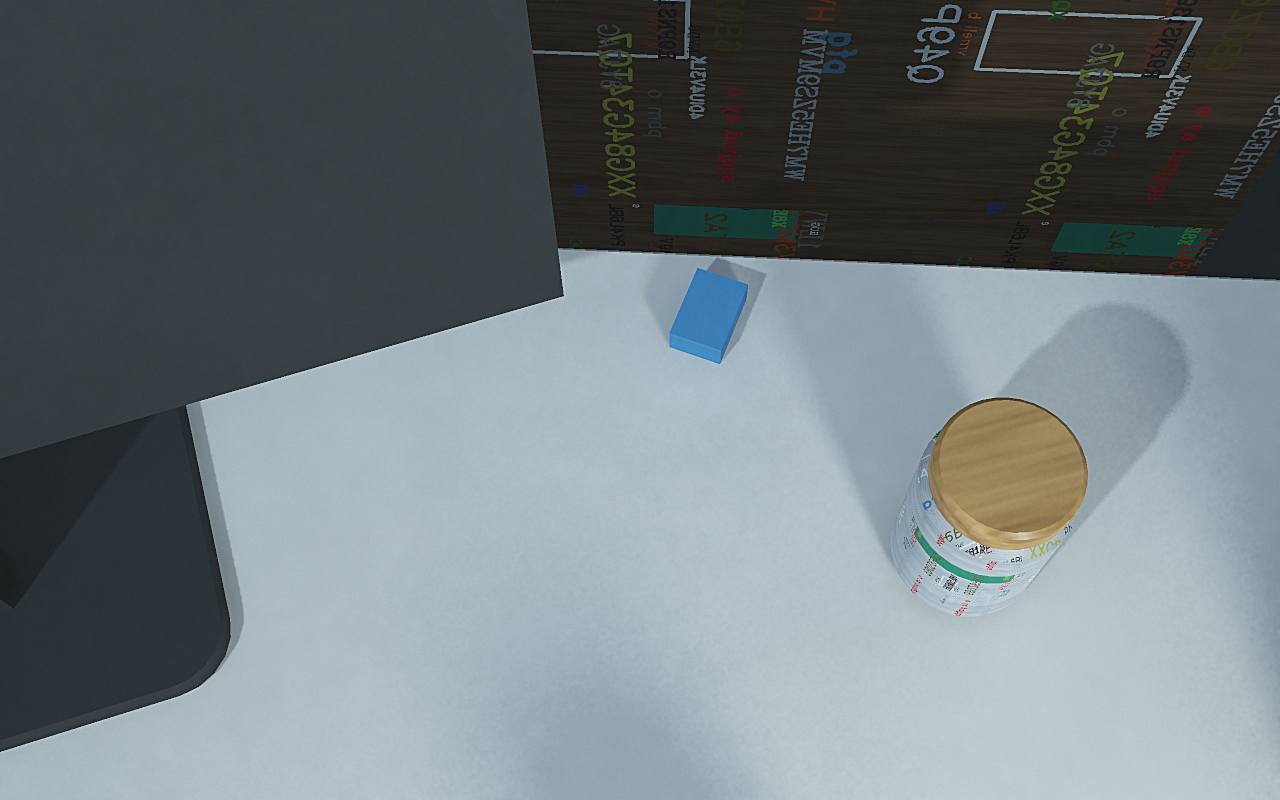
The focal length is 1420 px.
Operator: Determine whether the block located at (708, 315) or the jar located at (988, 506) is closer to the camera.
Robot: Between the block located at (708, 315) and the jar located at (988, 506), the lens is nearest to the jar.
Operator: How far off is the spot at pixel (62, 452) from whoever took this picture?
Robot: The spot at pixel (62, 452) appears at a camera distance of 61.4 centimeters.
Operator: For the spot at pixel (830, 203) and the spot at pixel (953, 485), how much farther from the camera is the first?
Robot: The front-to-back separation from the spot at pixel (953, 485) back to the spot at pixel (830, 203) is 67.1 centimeters.
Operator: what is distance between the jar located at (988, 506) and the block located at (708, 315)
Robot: The jar located at (988, 506) and the block located at (708, 315) sit about 17.5 centimeters from each other.
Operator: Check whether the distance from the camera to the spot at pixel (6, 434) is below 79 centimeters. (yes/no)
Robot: yes
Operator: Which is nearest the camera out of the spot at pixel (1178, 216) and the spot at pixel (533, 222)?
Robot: Between the spot at pixel (1178, 216) and the spot at pixel (533, 222), the one that comes first in depth is the spot at pixel (533, 222).
